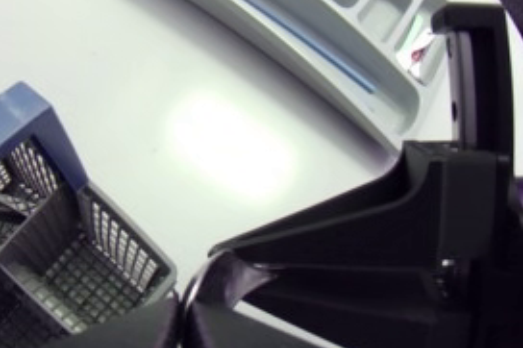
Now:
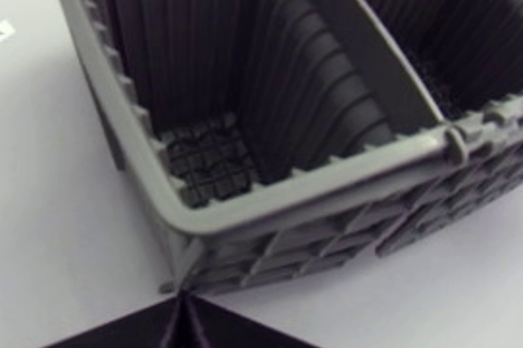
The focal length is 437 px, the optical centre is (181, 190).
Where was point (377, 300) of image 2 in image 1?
out of view
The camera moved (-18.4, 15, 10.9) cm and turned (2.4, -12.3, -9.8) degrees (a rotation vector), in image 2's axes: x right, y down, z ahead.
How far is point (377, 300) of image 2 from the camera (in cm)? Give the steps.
In image 1: out of view, so can't triangulate
Estimated depth ≈ 16.9 cm
